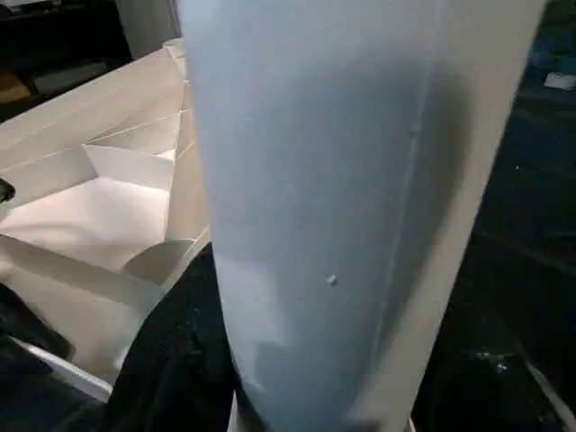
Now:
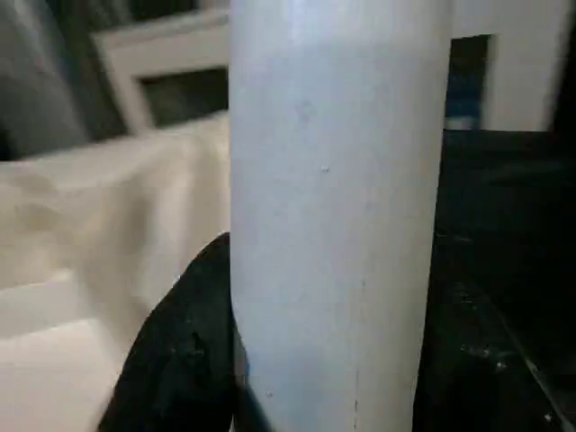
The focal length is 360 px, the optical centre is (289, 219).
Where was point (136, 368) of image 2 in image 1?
on the gripper
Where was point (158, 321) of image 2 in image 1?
on the gripper
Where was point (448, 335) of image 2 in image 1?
on the gripper
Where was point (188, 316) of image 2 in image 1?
on the gripper
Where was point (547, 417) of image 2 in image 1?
on the gripper
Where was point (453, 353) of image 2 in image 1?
on the gripper
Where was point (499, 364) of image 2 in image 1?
on the gripper
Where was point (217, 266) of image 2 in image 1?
on the gripper
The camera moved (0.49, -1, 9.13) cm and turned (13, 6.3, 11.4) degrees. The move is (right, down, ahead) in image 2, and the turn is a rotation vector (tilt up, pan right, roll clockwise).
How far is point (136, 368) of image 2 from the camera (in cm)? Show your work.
Match in image 1: it moves with the camera, so can't triangulate
Estimated depth ~ 6.1 cm
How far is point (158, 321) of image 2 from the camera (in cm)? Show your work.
Match in image 1: it moves with the camera, so can't triangulate
Estimated depth ~ 6.9 cm
